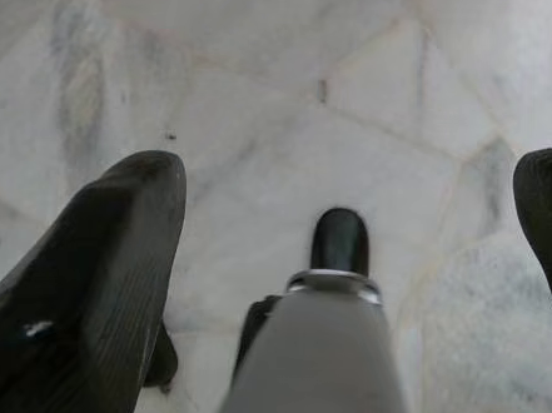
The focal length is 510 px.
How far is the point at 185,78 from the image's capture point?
27.64 inches

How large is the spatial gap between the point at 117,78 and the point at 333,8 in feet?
1.064

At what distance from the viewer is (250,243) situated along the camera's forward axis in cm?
68.1

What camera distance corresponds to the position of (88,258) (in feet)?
0.204

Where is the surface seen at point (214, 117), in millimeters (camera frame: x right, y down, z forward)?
(-86, -123, 692)

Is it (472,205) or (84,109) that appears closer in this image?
(472,205)

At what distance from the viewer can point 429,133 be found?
64.3 cm

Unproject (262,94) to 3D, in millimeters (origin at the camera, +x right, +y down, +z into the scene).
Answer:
(-20, -152, 681)

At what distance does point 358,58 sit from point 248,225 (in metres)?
0.266

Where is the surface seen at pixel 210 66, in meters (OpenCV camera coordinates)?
(-0.092, -0.195, 0.696)

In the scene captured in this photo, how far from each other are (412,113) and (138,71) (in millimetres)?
387

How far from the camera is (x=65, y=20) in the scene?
75.2cm

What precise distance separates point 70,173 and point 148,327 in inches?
27.95

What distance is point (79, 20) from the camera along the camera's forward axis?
0.745m

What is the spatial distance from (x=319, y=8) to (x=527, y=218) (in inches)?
25.03

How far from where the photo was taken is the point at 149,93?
0.712 m

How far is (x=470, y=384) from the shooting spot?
0.634 metres

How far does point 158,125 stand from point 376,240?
13.26 inches

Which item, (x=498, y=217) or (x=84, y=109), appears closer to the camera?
(x=498, y=217)

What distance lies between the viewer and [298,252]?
0.669 metres
